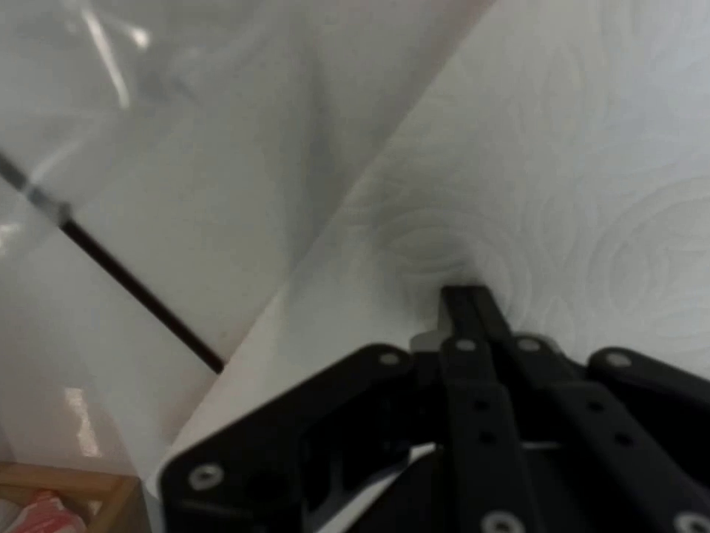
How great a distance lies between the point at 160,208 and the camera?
0.17 m

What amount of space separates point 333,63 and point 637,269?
0.342 ft

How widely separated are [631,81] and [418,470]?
110mm

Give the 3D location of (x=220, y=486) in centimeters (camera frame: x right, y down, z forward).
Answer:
(-2.1, 3.4, 8.4)

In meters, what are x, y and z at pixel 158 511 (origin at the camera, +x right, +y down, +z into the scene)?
(-0.028, 0.035, 0.078)

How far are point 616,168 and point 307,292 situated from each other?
0.10m

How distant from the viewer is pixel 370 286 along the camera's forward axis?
0.17 meters

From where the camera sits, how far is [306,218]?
16.4 centimetres

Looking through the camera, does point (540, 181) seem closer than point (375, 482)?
No

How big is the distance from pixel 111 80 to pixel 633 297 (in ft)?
0.54

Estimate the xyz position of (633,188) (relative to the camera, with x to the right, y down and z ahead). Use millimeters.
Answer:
(76, -21, 147)

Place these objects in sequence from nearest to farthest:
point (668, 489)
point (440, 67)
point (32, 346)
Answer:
point (668, 489) → point (440, 67) → point (32, 346)

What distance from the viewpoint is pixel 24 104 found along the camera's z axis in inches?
6.30

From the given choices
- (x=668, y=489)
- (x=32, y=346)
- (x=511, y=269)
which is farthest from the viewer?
(x=32, y=346)

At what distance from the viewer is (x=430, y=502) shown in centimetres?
8.3

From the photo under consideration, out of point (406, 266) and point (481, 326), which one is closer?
point (481, 326)

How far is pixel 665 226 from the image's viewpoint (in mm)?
150

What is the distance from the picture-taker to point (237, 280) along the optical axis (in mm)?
177

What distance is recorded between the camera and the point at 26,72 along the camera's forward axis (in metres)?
0.16

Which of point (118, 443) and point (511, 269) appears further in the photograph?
point (118, 443)

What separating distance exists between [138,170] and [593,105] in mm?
130

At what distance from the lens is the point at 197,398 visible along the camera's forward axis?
0.20m

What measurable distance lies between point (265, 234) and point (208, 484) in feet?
0.31
